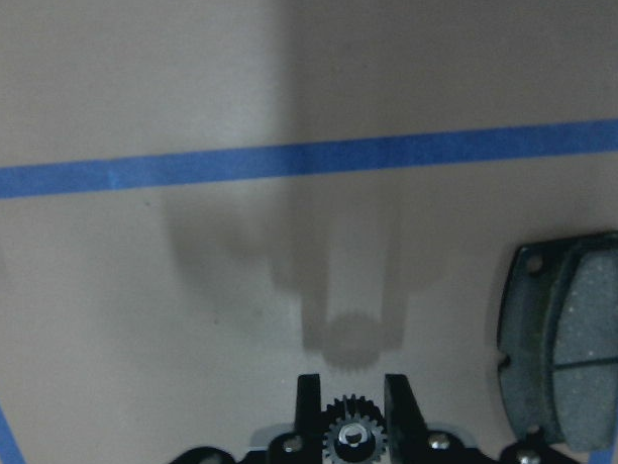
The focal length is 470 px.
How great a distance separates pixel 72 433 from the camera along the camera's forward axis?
0.188 m

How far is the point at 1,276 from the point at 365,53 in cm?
14.0

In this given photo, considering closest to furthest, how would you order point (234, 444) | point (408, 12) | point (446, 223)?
point (408, 12) < point (446, 223) < point (234, 444)

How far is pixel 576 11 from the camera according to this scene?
0.419ft

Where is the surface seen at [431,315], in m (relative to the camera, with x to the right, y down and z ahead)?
(0.043, 0.030, 0.165)

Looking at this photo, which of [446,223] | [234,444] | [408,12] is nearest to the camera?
[408,12]

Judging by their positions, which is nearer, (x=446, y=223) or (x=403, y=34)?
(x=403, y=34)

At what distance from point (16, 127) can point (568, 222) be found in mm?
174

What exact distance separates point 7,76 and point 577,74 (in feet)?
0.537

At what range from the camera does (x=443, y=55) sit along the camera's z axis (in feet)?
0.434

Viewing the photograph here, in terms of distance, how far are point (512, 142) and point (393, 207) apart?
0.133 feet

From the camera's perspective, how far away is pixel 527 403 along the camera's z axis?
173 millimetres

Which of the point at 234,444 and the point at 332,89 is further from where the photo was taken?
the point at 234,444

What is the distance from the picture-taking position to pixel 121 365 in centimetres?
17.4

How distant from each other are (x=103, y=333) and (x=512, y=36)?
16.4 centimetres

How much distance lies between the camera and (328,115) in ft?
0.456

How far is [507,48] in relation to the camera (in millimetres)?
131

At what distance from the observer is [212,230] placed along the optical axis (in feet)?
0.503

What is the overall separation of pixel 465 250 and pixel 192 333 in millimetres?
100

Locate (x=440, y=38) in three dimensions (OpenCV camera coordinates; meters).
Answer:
(0.037, -0.054, 0.131)

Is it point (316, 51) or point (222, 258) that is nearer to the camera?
point (316, 51)

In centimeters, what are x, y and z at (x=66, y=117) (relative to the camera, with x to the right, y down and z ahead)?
(-7.2, -3.4, 14.0)

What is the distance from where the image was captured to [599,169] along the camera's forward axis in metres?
0.144
